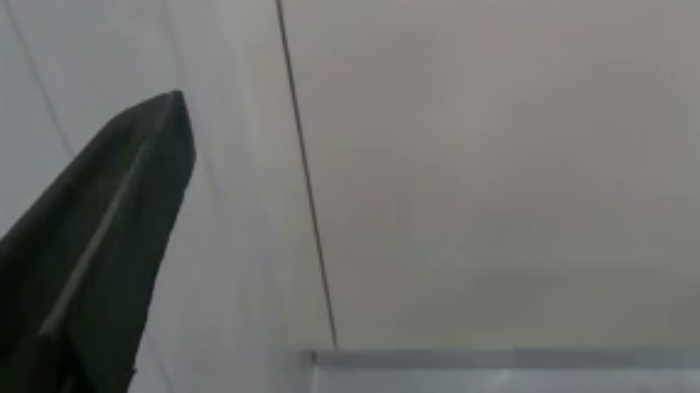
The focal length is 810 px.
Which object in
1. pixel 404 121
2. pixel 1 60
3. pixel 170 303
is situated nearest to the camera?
pixel 1 60

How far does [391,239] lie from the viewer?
63.9cm

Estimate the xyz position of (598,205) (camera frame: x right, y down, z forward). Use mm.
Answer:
(190, 7, 594)

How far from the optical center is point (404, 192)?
602 millimetres

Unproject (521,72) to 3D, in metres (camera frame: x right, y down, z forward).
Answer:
(0.113, -0.081, 0.514)

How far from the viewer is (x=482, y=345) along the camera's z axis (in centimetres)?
74.0

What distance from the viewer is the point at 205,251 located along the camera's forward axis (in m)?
0.482

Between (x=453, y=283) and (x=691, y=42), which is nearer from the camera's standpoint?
(x=691, y=42)

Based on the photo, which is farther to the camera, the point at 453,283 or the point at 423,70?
the point at 453,283

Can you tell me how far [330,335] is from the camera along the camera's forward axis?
2.406ft

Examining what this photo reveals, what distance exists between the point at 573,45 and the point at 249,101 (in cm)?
21.9

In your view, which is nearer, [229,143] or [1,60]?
[1,60]

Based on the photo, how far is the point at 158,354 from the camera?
1.358 feet

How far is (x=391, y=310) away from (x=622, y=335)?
0.215m

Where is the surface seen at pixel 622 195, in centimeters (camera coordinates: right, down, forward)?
(20.6, 0.0, 58.6)

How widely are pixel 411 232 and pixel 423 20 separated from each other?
197 millimetres

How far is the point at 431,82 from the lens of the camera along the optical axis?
52.6 cm

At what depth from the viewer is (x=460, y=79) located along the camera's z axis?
0.523 meters

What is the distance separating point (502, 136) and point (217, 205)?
20.1 cm

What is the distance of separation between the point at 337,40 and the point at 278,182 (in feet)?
0.443

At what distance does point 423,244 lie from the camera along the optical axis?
642 mm

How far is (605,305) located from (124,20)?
1.612ft

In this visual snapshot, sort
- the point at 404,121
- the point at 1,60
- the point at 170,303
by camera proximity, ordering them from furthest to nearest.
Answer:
1. the point at 404,121
2. the point at 170,303
3. the point at 1,60
